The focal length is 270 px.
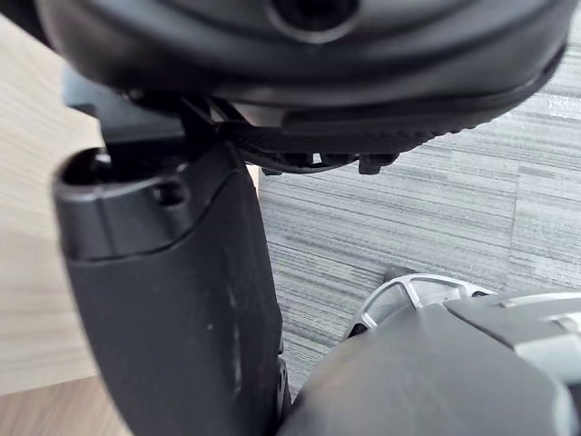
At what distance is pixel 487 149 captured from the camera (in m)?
0.587

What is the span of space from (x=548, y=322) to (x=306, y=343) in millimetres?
498

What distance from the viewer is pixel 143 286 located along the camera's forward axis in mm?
50

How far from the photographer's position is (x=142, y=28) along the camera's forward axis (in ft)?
0.135

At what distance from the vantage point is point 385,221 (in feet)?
1.927

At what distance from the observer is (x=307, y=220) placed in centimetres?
61.9

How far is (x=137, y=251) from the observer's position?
48 millimetres

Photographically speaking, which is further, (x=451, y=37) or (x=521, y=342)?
(x=521, y=342)

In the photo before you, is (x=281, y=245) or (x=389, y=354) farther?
(x=281, y=245)

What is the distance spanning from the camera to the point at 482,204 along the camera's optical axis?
56.0 cm

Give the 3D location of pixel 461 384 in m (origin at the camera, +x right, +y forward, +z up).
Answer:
(0.039, 0.064, -0.038)

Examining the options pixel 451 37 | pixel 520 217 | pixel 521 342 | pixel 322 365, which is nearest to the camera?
pixel 451 37

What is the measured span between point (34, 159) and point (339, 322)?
504 mm

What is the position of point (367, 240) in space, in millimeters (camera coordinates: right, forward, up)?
(150, 581, -37)

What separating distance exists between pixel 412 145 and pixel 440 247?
55.0 centimetres

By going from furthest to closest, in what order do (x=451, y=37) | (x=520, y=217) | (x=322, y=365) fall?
(x=520, y=217) > (x=322, y=365) > (x=451, y=37)

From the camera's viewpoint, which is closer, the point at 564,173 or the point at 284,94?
the point at 284,94

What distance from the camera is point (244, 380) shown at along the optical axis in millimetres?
67

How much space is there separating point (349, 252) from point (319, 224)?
9.1 cm

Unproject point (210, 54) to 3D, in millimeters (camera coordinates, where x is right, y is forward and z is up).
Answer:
(-14, 44, 27)

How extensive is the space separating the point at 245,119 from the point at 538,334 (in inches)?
3.95

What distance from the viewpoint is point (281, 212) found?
0.638 meters

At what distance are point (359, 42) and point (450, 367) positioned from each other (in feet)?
0.266
